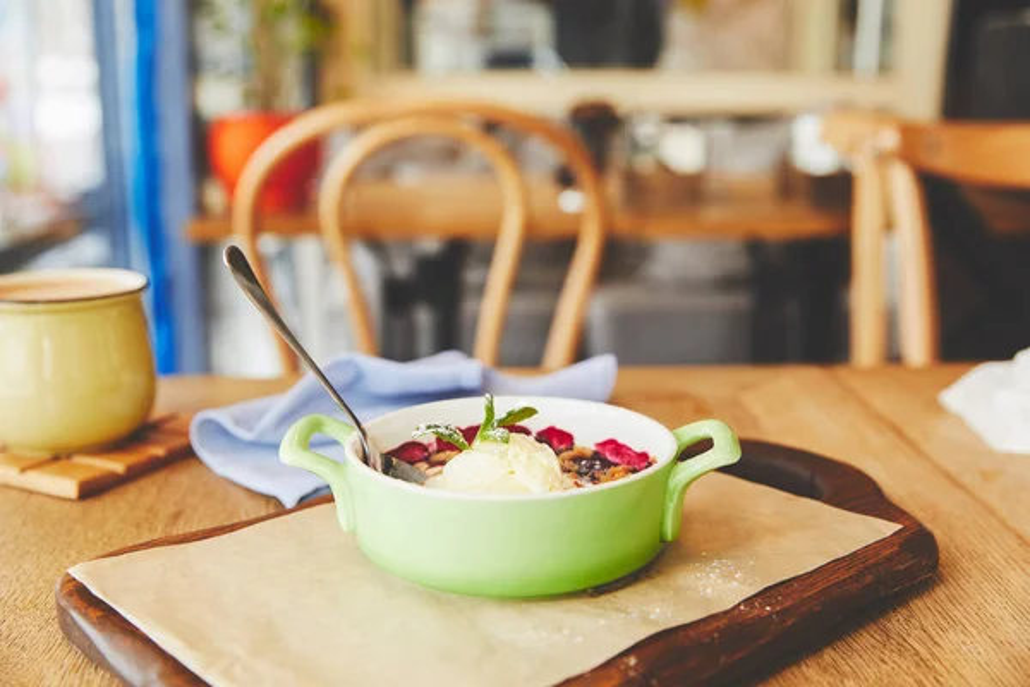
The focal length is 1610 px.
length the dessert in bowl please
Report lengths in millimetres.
I make the dessert in bowl about 181 millimeters.

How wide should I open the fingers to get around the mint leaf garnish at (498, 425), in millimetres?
It measures about 27 millimeters.

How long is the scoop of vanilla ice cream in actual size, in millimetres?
56 millimeters or so.

